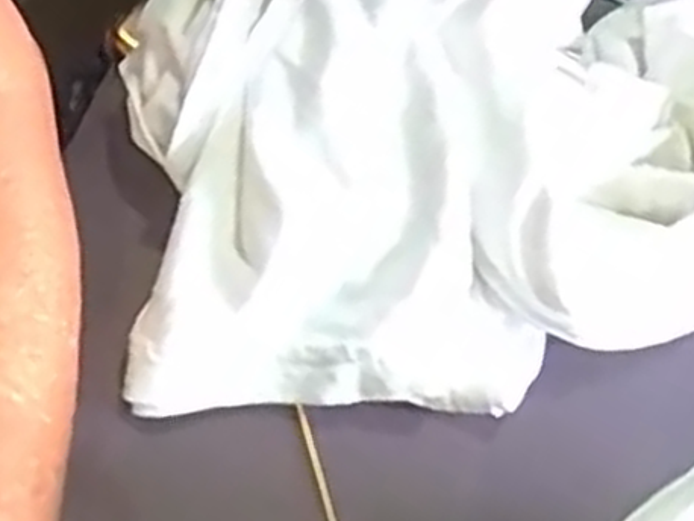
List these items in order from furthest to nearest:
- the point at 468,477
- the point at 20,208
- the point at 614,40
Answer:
the point at 614,40 → the point at 468,477 → the point at 20,208

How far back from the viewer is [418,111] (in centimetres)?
29.8

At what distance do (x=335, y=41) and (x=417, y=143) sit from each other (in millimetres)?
35

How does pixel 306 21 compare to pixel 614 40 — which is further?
pixel 614 40

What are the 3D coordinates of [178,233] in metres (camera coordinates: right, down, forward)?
(-0.046, -0.007, 0.305)

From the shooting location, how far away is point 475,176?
295 mm

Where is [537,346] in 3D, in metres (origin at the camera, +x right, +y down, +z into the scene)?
(0.052, 0.023, 0.317)

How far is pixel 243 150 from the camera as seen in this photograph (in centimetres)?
30.1

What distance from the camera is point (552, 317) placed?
30.5 cm

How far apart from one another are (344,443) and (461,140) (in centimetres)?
8.7

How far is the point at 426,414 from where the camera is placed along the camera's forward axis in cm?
31.5

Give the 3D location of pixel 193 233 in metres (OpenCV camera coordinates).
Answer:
(-0.042, -0.007, 0.304)

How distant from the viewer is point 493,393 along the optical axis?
12.12 inches

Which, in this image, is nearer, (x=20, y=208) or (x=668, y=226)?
(x=20, y=208)

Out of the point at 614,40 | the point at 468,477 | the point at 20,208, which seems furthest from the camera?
the point at 614,40

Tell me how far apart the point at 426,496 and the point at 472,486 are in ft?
0.041

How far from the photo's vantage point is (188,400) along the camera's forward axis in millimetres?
300

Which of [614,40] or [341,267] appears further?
[614,40]

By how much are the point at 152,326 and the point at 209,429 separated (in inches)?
1.32

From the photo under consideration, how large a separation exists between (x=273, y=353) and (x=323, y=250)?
0.031 m

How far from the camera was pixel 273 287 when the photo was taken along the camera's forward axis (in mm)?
299

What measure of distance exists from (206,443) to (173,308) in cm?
3.9

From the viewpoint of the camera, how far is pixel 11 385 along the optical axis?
0.259 m
